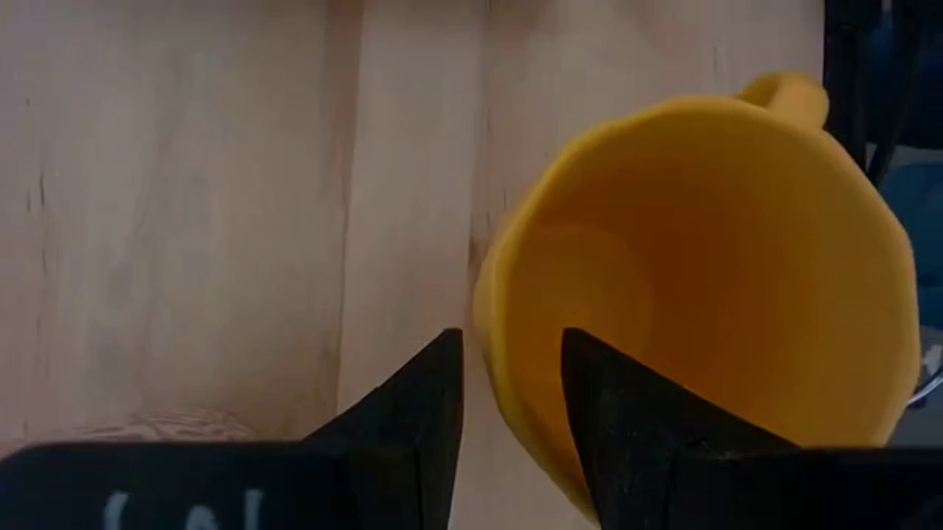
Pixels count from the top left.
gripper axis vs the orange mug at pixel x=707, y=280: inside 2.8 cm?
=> no
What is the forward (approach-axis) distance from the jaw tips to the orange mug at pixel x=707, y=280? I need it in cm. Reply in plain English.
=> Close to 3.7 cm.
